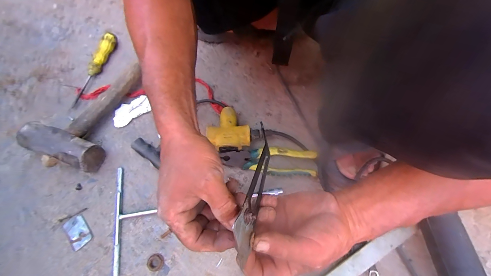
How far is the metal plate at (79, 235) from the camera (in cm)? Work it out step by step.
Edge pixels: (70, 218), (84, 245)
Physical span parallel to the image plane ~ 5.2 cm
Span in the image = sqrt((84 - 70)**2 + (245 - 218)**2) = 30 px
Focal length ~ 230 px
Distance from the camera = focal length * physical span / span in the image = 230 * 5.2 / 30 = 39.9 cm
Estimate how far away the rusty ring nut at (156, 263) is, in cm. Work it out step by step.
Edge pixels: (155, 253), (155, 271)
Physical span parallel to the image plane ~ 2.9 cm
Span in the image = 271 - 253 = 18 px
Distance from the camera = focal length * physical span / span in the image = 230 * 2.9 / 18 = 37.1 cm
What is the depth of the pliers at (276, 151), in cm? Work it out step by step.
Edge pixels: (220, 156), (313, 159)
Physical span parallel to the image plane ~ 17.6 cm
Span in the image = sqrt((313 - 220)**2 + (159 - 156)**2) = 93 px
Distance from the camera = focal length * physical span / span in the image = 230 * 17.6 / 93 = 43.5 cm
